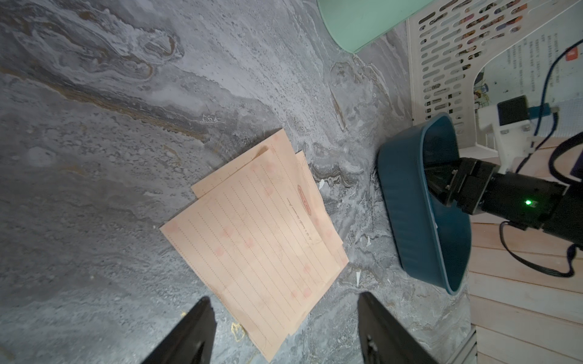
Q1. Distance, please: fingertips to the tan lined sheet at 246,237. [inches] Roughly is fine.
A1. 3 inches.

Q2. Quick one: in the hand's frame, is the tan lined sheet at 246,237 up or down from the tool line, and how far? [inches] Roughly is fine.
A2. 1 inch down.

